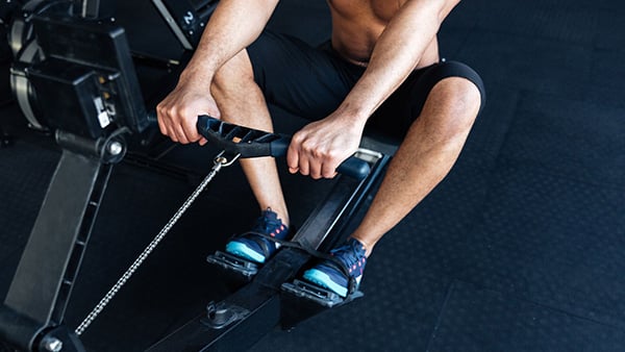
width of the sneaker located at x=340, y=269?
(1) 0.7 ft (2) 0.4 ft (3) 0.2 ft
2
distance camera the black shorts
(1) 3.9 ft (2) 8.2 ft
2
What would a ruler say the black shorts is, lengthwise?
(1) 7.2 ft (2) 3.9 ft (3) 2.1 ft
3
